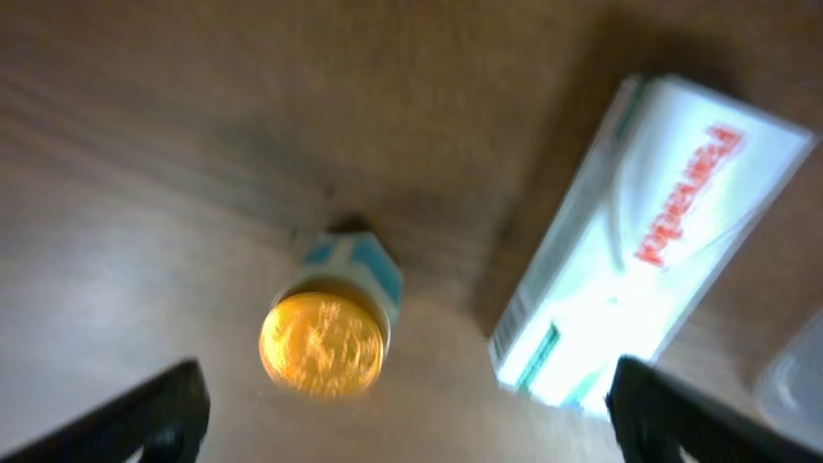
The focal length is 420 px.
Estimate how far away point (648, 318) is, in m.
0.149
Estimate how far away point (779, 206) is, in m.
0.158
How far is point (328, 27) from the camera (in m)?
0.143
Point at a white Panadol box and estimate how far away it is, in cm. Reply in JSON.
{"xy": [692, 160], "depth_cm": 12.7}
